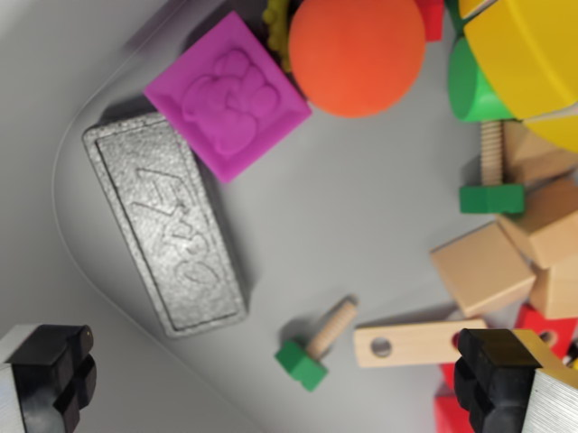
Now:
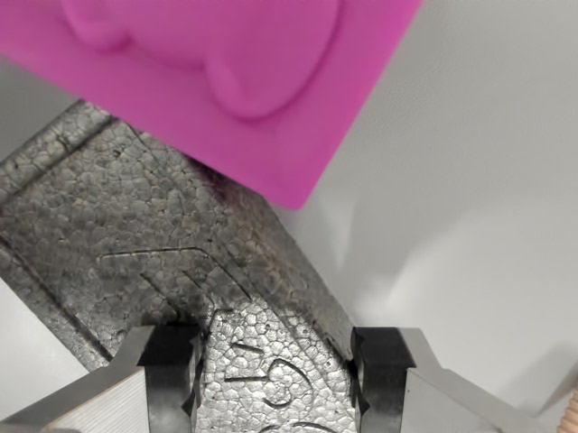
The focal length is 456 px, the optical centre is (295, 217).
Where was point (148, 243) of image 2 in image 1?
[160, 169]
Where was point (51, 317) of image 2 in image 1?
[106, 184]
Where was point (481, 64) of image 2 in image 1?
[322, 147]
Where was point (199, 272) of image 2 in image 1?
[177, 188]
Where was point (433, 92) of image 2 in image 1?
[300, 151]
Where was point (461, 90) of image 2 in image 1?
[311, 154]
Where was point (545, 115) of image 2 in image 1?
[342, 177]
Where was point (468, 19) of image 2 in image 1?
[321, 127]
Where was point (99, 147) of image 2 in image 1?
[156, 124]
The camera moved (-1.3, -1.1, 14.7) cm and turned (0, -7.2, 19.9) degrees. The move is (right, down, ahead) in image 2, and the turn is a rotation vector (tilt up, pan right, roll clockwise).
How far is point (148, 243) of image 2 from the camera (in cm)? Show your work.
Same point in image 1: (160, 169)
Lens distortion: small
Corrected for the turn = (160, 169) rotated by (0, 7.2, -19.9) degrees = (211, 208)
Parallax in x = 211 − 148 = 63 px
Pixels from centre = 211 − 295 = -84 px
Depth = (focal length × move right − pixels from centre × move ahead) ÷ parallax = (456 × (-1.3) − (-84) × 14.7) ÷ 63 = (-592.8 − (-1234.8)) ÷ 63 = 642 ÷ 63 = 10.2 cm
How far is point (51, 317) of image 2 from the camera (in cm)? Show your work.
Same point in image 1: (106, 184)
Lens distortion: small
Corrected for the turn = (106, 184) rotated by (0, 7.2, -19.9) degrees = (169, 239)
Parallax in x = 169 − 51 = 118 px
Pixels from centre = 169 − 295 = -126 px
Depth = (focal length × move right − pixels from centre × move ahead) ÷ parallax = (456 × (-1.3) − (-126) × 14.7) ÷ 118 = (-592.8 − (-1852.2)) ÷ 118 = 1259.4 ÷ 118 = 10.7 cm
